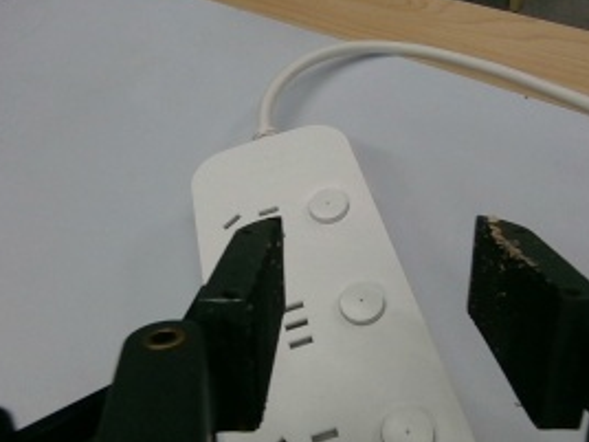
Prompt: Estimate the camera's range to the spot at 78,308. In centimetres, please.
Response: approx. 21.2cm

Prompt: Judging from the image, how far is the spot at 337,91 from the spot at 157,148, in centimetres?
Response: approx. 10.2cm

Prompt: Find the distance between the spot at 337,91 and the camera. In centimetres, please.
Response: approx. 26.3cm

Prompt: How far away does the spot at 335,100 sit from the point where this was shot, in centimetres?
Response: approx. 25.9cm

Prompt: Is the distance from the camera to the spot at 537,289 smaller than the distance from the camera to the spot at 286,221? Yes or no?
Response: yes

Prompt: The spot at 157,148 is how far from the camera, in centimetres?
Response: approx. 26.6cm

